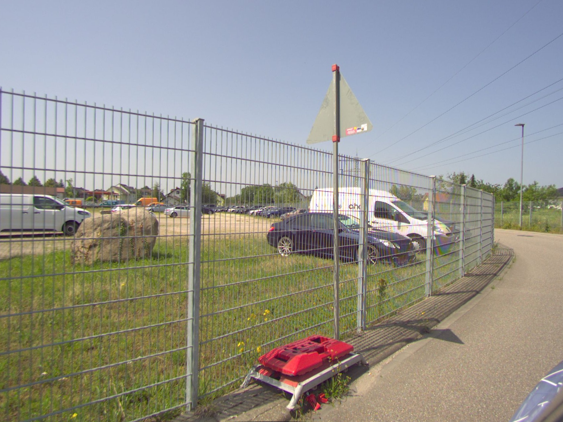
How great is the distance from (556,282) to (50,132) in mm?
9461

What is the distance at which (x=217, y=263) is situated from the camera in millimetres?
8873

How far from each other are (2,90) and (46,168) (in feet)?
1.47

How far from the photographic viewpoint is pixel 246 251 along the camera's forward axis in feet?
36.3

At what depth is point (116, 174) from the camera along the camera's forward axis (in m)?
2.22

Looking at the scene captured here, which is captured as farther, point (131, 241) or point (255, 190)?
point (131, 241)

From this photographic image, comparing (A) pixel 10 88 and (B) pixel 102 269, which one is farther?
(B) pixel 102 269

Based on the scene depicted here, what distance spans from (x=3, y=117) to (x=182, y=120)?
1038 mm

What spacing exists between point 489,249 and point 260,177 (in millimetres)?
10906

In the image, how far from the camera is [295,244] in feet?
35.0

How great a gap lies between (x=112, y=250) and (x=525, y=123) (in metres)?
29.2

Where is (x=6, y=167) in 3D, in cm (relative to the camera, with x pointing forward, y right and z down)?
(190, -153, -23)

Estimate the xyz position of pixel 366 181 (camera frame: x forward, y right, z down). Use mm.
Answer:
(4442, 1069, -363)

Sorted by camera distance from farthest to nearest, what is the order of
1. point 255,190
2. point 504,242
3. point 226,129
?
1. point 504,242
2. point 255,190
3. point 226,129

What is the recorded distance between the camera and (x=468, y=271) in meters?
8.62

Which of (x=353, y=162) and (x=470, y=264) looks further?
(x=470, y=264)

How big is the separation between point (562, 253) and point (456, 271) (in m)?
7.31

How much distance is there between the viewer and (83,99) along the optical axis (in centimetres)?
209

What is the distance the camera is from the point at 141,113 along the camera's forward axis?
2.33m

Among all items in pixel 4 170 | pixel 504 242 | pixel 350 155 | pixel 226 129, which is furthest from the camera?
pixel 504 242

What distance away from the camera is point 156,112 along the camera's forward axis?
2.40 meters

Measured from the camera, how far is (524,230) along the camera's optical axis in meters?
24.7

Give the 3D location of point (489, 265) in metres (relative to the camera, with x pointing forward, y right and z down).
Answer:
(9.81, 5.73, 1.44)
